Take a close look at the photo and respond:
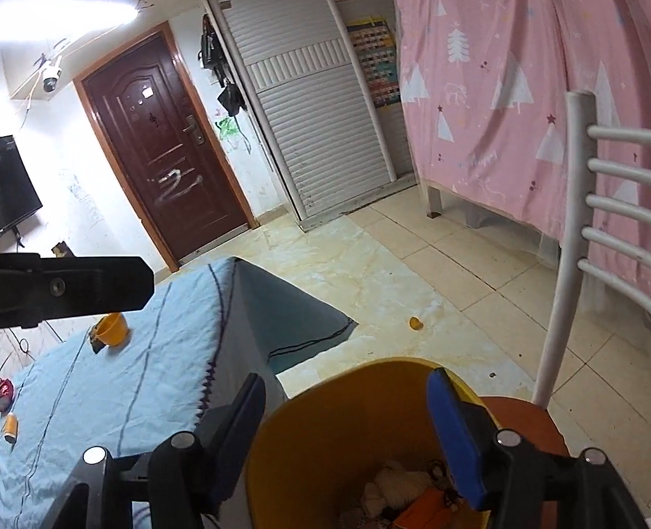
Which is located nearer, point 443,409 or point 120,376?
point 443,409

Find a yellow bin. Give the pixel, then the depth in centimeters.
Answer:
(331, 411), 30.7 centimeters

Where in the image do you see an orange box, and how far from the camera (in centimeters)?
[421,517], 27.3 centimeters

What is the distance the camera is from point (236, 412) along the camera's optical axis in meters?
0.089

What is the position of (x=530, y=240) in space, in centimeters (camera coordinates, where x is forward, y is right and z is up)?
(126.2, 95.2, 13.7)

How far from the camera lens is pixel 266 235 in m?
2.497

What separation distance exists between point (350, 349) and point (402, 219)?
3.368 ft

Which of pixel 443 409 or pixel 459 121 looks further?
pixel 459 121

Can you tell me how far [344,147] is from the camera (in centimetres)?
209.8

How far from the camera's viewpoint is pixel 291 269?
6.186 ft

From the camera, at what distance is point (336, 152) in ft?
6.884

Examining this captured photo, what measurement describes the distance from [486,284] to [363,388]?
1119 mm

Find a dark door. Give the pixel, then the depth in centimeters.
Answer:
(161, 152), 228.5 centimeters

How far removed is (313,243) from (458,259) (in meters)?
0.971

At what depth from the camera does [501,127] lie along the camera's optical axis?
40.71 inches

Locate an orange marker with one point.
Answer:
[11,427]

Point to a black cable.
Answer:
(442,473)

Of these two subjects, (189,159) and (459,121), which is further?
(189,159)

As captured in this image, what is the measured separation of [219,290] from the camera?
11.58 inches

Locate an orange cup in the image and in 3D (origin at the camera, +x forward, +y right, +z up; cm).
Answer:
[113,328], at (28.2, -23.0, -6.2)

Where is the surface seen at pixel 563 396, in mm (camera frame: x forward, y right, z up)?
(698, 718, -380)

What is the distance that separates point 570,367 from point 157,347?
1.098 m

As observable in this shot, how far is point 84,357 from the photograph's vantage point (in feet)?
0.985
